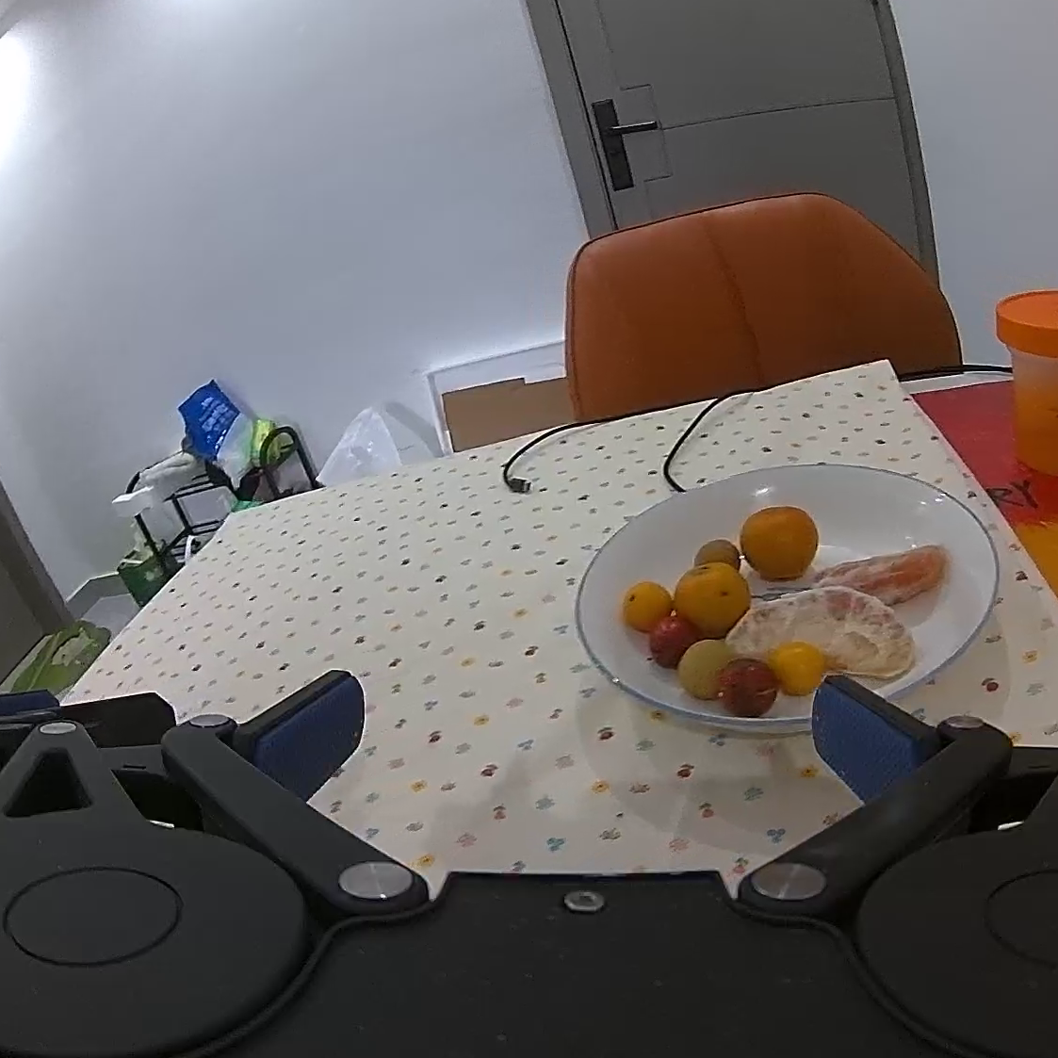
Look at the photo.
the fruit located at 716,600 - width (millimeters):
33
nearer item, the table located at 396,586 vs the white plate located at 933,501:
white plate
